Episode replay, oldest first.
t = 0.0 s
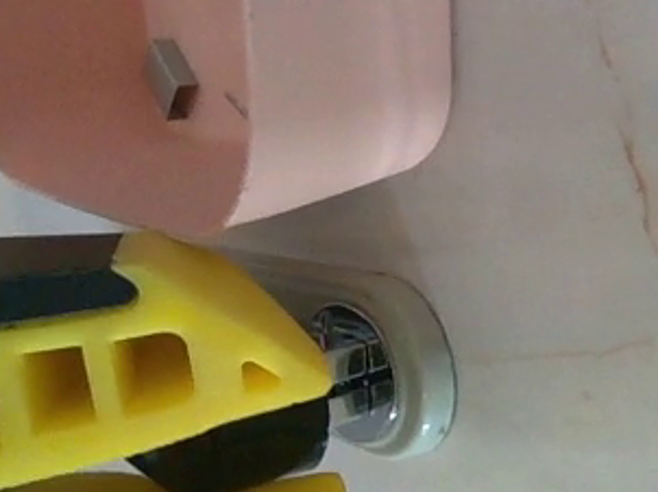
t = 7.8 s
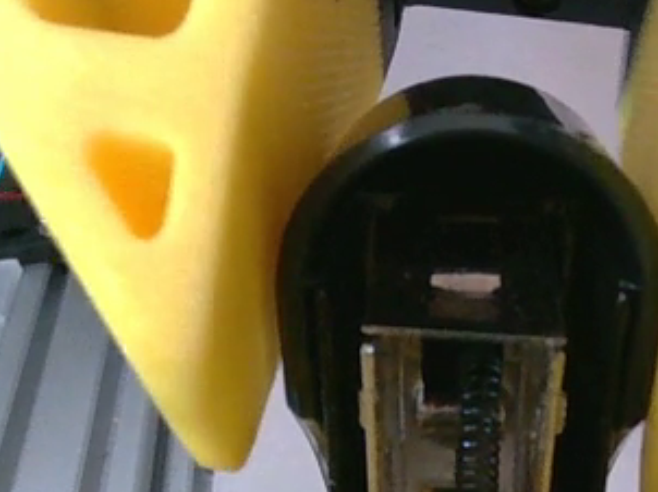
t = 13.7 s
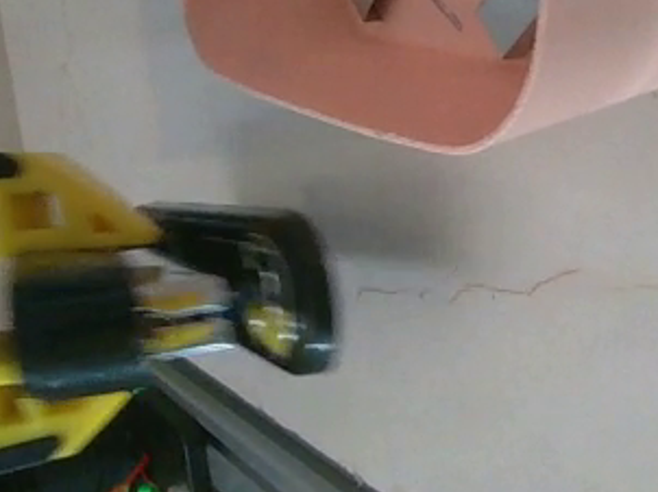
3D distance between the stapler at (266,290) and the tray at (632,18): 10 cm.
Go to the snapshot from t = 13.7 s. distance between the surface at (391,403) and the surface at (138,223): 9 cm.
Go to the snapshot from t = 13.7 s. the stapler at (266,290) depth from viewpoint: 19 cm.
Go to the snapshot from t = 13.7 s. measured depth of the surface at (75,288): 18 cm.
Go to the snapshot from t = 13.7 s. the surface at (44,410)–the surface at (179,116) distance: 18 cm.
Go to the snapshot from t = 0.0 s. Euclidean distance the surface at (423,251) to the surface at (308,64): 5 cm.
